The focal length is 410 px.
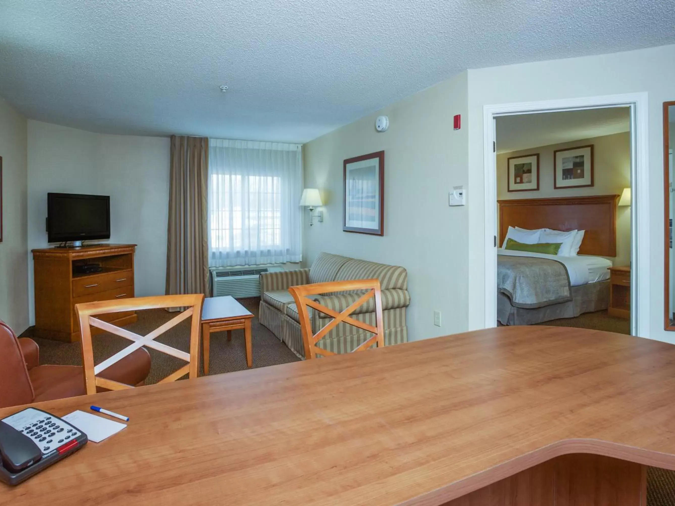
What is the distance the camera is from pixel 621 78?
105 inches

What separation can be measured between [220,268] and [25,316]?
216cm

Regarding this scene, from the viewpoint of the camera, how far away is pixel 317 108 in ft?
13.2

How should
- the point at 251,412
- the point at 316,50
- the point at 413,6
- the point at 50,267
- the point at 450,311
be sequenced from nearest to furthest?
the point at 251,412 < the point at 413,6 < the point at 316,50 < the point at 450,311 < the point at 50,267

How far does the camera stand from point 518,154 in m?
6.69

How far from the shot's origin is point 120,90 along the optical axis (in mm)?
3444

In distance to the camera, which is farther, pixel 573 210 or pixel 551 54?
pixel 573 210

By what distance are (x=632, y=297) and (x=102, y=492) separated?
3.17 meters

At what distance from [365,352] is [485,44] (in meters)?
2.18

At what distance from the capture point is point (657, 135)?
2.62 meters

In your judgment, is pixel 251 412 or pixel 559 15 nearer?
pixel 251 412

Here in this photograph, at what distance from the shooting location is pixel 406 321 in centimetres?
371

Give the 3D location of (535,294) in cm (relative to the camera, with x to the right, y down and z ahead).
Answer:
(207, 43, 421)

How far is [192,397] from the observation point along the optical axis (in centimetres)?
100

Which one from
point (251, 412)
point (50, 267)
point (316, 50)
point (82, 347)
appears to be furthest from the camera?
point (50, 267)

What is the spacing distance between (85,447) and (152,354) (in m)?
3.24

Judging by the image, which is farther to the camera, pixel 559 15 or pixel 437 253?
pixel 437 253

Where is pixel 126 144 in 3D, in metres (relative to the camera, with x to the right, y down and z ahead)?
(-2.71, -1.39, 5.31)

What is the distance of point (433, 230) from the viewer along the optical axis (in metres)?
3.35

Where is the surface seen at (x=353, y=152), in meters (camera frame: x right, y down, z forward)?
(0.18, -1.15, 4.63)

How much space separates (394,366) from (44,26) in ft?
8.77

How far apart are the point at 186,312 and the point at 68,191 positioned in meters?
4.40

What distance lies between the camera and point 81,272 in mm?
4341
